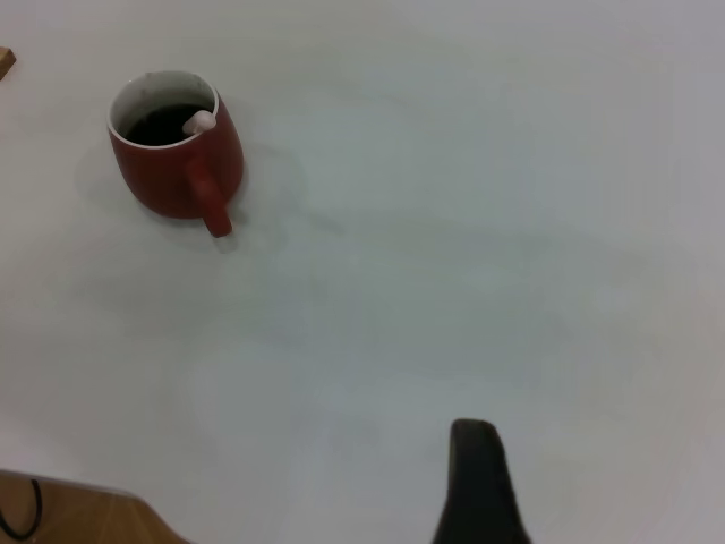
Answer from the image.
**Estimate depth: pixel (152, 39). A rough figure will do. Write numbers in words.**
sixty-seven centimetres

**Estimate depth: pixel (377, 193). A rough figure will do. Write numbers in words.**
fifty-eight centimetres

**Estimate depth: pixel (591, 226). A rough figure will do. Write numbers in words.**
fifty-seven centimetres

